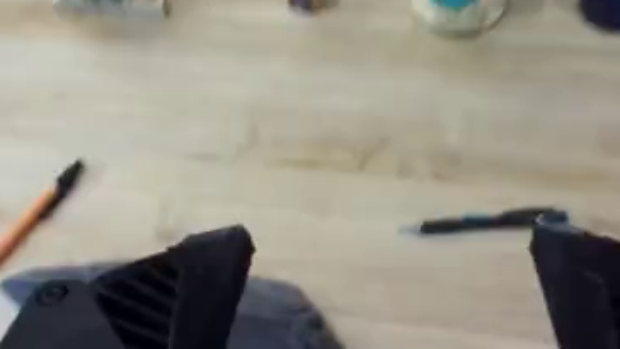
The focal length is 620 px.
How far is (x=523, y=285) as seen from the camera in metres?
0.496

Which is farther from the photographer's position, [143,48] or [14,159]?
[143,48]

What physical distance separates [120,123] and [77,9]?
0.569ft

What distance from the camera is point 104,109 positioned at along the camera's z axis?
2.131ft

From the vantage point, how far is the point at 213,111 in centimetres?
63.1

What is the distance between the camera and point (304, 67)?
0.647m

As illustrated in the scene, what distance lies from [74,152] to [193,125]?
0.114 m

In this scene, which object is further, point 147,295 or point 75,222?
point 75,222

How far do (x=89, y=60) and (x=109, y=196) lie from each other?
0.172 m

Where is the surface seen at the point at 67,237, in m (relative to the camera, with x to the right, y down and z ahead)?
(-0.212, 0.056, 0.580)

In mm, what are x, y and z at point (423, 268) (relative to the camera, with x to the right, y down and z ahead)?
(96, 79, 517)

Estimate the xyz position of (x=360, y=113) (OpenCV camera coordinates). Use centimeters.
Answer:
(5.0, -6.0, 60.7)

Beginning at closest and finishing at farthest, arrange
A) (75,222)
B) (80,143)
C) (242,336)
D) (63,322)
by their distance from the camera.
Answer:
(63,322)
(242,336)
(75,222)
(80,143)

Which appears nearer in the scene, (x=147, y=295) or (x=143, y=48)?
(x=147, y=295)

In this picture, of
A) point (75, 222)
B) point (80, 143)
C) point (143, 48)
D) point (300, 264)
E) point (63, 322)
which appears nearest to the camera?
point (63, 322)

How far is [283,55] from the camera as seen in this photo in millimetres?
658

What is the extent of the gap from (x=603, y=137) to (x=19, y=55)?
602 millimetres

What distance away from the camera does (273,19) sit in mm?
687

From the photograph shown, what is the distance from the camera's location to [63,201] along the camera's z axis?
23.59 inches

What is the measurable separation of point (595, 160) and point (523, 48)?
147 mm

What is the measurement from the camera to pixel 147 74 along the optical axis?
2.188 feet

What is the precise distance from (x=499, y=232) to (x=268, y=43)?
31.5 cm

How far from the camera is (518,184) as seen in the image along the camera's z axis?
21.42 inches
